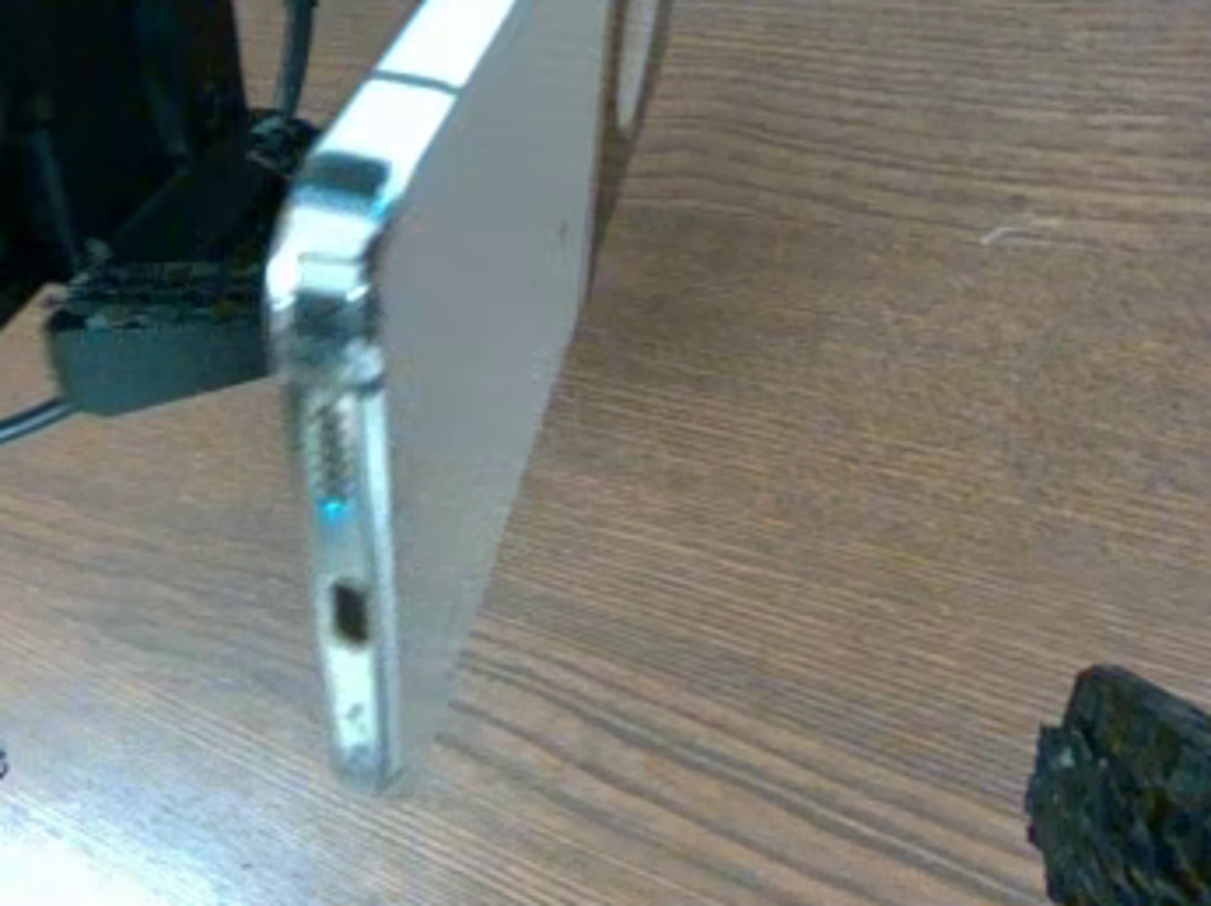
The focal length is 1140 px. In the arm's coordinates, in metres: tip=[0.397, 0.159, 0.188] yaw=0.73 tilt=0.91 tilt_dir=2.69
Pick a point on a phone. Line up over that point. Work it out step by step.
Phone: pixel (449, 201)
Spot straight below the gripper: (900, 747)
Gap right in the picture ≈ 0.008 m (as if seen from straight overhead; perspective puts the point's pixel left of the landing spot)
Gap up in the picture ≈ 0.033 m
Picture right, in the arm's axes = (cos(yaw), sin(yaw)) = (cos(0.73), sin(0.73)) = (0.745, 0.667)
Picture up, in the arm's axes = (-sin(yaw), cos(yaw)) = (-0.667, 0.745)
Move = gap right * picture right + gap up * picture up = 0.008 * (0.745, 0.667) + 0.033 * (-0.667, 0.745) = (-0.016, 0.030) m
Target = tip + move = (0.397, 0.159) + (-0.016, 0.030) = (0.381, 0.189) m
Length of the move = sqrt((-0.016)^2 + 0.030^2) = 0.034 m
Lined up already (within 0.02 m)? 0.034 >= 0.02, so no
